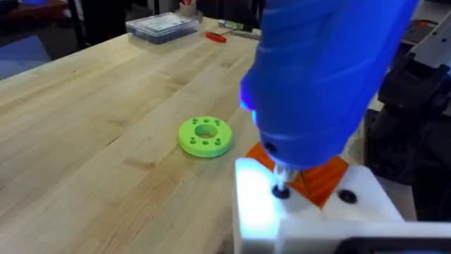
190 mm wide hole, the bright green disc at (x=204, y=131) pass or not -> yes
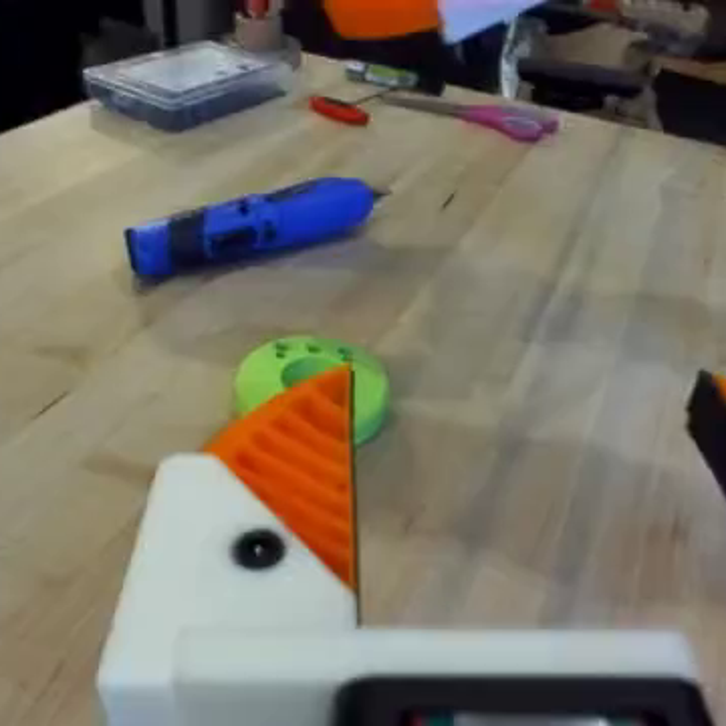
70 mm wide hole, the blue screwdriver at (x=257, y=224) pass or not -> yes
